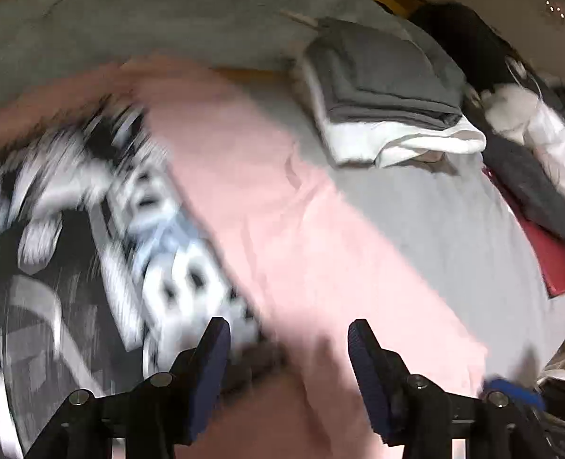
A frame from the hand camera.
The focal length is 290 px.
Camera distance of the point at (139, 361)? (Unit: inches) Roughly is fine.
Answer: 5
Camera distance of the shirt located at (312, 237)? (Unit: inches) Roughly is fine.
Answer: 8
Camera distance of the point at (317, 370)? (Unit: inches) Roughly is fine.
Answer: 6
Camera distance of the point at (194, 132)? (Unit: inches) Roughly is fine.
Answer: 10
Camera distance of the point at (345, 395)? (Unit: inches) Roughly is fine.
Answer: 6
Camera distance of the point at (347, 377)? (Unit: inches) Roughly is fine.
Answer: 6
